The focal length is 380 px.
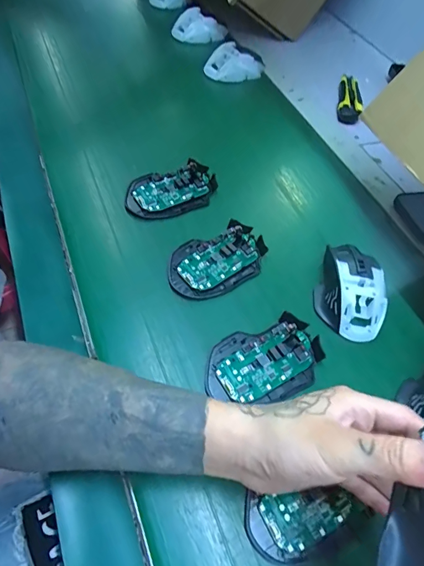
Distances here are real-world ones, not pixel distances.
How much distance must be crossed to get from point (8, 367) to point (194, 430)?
0.133 m

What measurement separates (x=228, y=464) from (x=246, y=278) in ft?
0.703

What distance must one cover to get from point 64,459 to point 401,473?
0.682 feet

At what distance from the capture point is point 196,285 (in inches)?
15.51

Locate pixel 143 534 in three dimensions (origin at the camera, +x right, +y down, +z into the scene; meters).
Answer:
(-0.051, 0.187, 0.282)

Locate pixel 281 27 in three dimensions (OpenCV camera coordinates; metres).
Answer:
(0.136, -0.501, 0.745)

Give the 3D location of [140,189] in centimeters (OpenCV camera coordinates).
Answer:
(-8.7, -11.4, 46.2)

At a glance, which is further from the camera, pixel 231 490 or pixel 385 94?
pixel 385 94

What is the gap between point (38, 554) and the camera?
37.4 centimetres

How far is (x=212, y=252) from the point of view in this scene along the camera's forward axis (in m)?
0.421

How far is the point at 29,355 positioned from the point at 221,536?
0.192 meters

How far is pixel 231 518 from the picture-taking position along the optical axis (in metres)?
0.287

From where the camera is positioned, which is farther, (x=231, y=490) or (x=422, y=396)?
(x=422, y=396)

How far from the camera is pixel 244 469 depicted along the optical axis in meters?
0.238

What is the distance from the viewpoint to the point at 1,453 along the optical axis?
0.255m

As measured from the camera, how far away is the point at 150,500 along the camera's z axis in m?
0.291

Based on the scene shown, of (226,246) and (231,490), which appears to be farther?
(226,246)

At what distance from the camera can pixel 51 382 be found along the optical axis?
0.846 ft

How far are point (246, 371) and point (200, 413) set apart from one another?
0.108 metres

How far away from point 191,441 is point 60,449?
0.290ft

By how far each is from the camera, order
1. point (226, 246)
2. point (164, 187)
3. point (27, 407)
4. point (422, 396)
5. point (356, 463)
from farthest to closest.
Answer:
point (164, 187) → point (226, 246) → point (422, 396) → point (27, 407) → point (356, 463)

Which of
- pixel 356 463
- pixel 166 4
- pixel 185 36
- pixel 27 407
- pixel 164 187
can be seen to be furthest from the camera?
pixel 166 4

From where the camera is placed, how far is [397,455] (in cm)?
19.2
